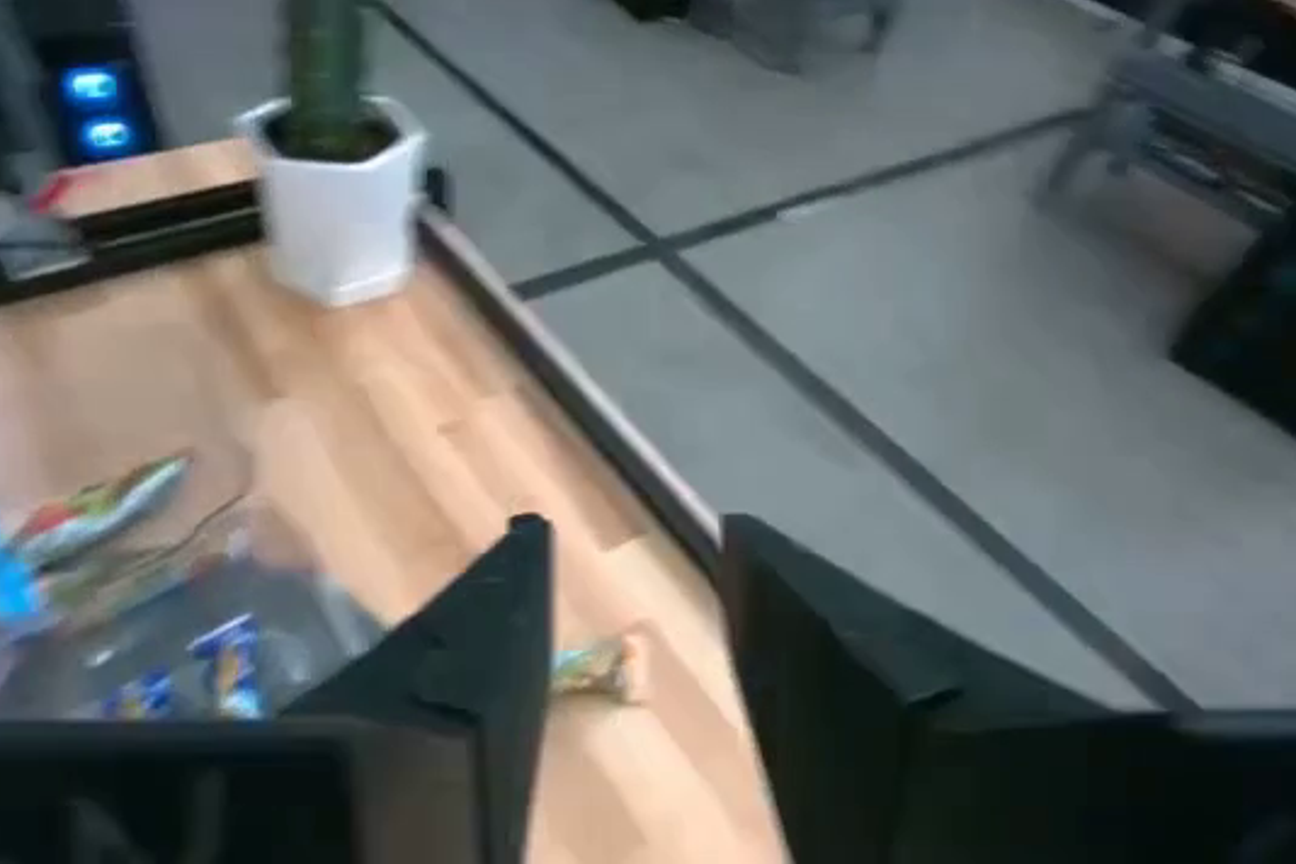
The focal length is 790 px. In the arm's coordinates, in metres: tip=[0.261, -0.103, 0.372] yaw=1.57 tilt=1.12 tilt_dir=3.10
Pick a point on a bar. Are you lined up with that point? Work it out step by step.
Bar: at (595, 671)
Going straight down, the gripper lands: below the image
Gap right in the image ≈ 0.032 m
Gap up in the image ≈ 0.163 m
Image right, in the arm's axes = (cos(yaw), sin(yaw)) = (cos(1.57), sin(1.57)) = (0.001, 1.000)
Image up, in the arm's axes = (-sin(yaw), cos(yaw)) = (-1.000, 0.001)
Move = gap right · image right + gap up · image up = 0.032 · (0.001, 1.000) + 0.163 · (-1.000, 0.001) = (-0.163, 0.032) m
Goal = tip + move = (0.261, -0.103) + (-0.163, 0.032) = (0.098, -0.071) m
Distance to move = √((-0.163)² + 0.032²) = 0.166 m
Lined up (within 0.02 m)? 0.166 ≥ 0.02, so no
